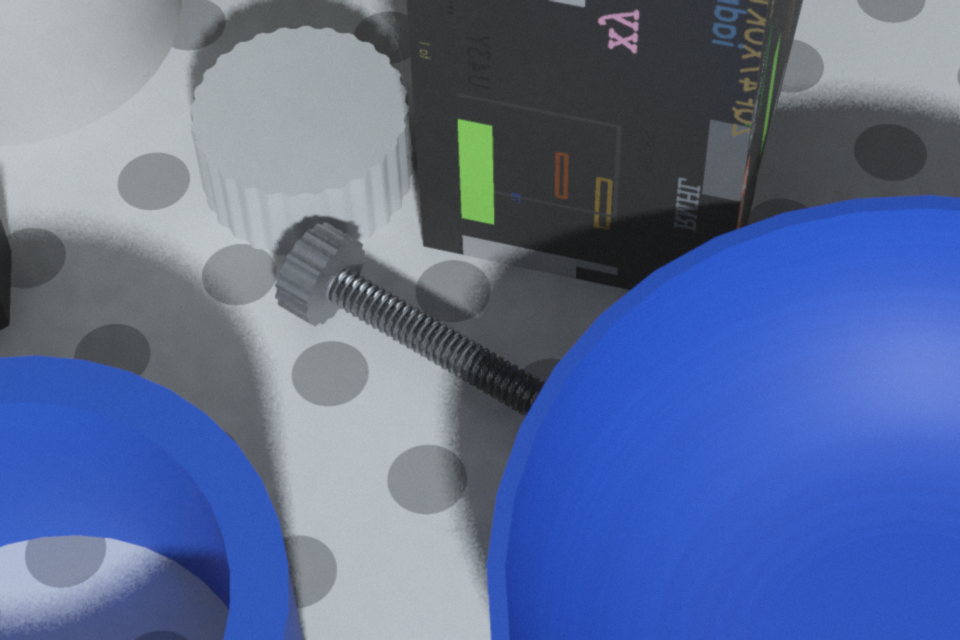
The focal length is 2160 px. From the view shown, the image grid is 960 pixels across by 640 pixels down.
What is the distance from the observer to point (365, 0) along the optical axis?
0.48 meters

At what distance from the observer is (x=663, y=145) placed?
39.5cm

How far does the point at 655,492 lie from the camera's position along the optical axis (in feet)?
1.29

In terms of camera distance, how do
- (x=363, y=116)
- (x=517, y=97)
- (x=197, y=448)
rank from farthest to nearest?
1. (x=363, y=116)
2. (x=517, y=97)
3. (x=197, y=448)

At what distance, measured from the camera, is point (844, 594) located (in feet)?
1.29

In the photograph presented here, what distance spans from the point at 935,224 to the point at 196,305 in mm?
147

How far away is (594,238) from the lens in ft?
1.39

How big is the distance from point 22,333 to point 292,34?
0.08 m

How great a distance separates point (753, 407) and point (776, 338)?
1.4 cm

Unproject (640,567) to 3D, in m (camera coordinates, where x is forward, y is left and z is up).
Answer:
(0.389, -0.029, -0.045)

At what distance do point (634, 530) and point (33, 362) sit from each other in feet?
0.36

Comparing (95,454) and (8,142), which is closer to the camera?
(95,454)

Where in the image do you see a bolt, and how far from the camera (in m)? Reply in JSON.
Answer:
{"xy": [340, 285], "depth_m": 0.424}

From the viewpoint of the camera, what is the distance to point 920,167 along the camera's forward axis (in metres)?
0.45

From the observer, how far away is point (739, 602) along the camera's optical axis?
0.39 metres

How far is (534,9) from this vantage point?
374 millimetres

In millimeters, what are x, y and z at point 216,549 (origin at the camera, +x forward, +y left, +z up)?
(375, 46, -40)
